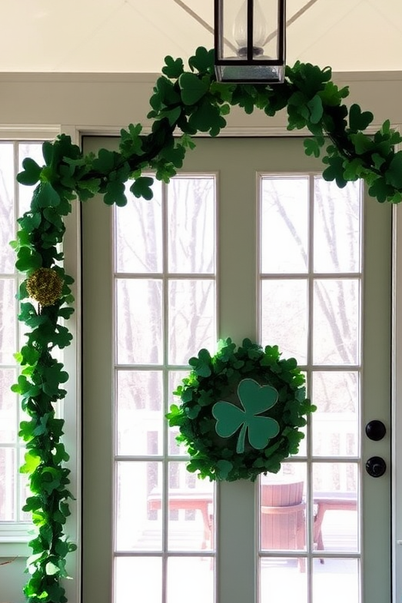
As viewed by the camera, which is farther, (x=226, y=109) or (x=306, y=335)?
(x=306, y=335)

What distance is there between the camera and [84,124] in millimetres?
4068

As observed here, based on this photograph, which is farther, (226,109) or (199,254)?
(199,254)

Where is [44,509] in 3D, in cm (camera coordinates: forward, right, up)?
(383, -61, -81)

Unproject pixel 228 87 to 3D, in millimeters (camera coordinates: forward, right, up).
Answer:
(3357, 94, 715)

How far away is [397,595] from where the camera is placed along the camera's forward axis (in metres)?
3.91

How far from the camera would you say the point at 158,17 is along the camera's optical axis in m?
4.03

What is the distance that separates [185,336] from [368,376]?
2.55 feet

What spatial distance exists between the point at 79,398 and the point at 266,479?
0.84 m

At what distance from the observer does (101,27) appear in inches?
159

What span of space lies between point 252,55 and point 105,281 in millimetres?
1968

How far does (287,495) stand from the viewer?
4.02 meters

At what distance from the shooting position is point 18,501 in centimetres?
408

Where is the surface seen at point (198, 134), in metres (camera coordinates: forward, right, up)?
(4.11, -0.01, 0.68)

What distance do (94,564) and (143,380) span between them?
79 centimetres

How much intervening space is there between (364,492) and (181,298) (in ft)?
3.62

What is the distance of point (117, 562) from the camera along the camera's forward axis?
13.3 feet

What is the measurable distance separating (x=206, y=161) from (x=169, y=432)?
113 cm

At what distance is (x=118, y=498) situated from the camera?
4076 millimetres

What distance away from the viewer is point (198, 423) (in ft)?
12.9
